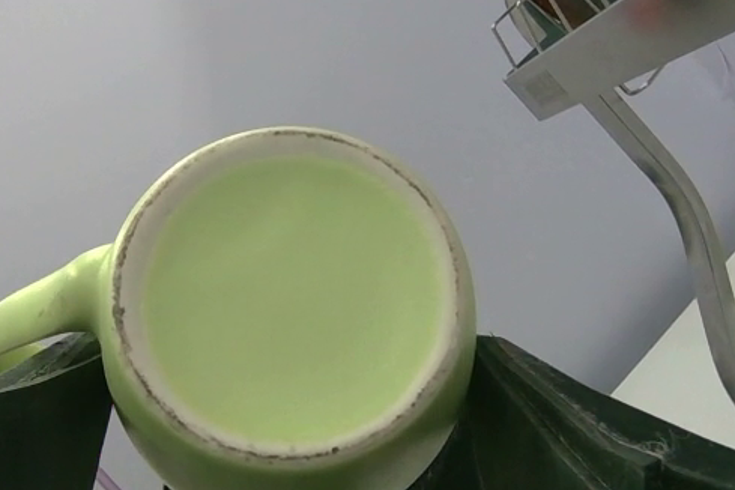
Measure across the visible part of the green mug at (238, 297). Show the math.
Actual size ≈ 6.3 cm
Edge pixels: (123, 225), (450, 429)
Size in the image = √((450 − 123)² + (429 − 225)²) = 385 px
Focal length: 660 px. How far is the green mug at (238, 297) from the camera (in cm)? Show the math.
Depth = focal length × actual size ÷ size in the image = 660 × 6.3 ÷ 385 = 10.8 cm
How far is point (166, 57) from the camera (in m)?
0.702
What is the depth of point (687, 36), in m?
0.236
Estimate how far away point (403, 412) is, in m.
0.098
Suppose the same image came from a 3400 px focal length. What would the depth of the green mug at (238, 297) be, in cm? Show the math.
Depth = focal length × actual size ÷ size in the image = 3400 × 6.3 ÷ 385 = 55.6 cm
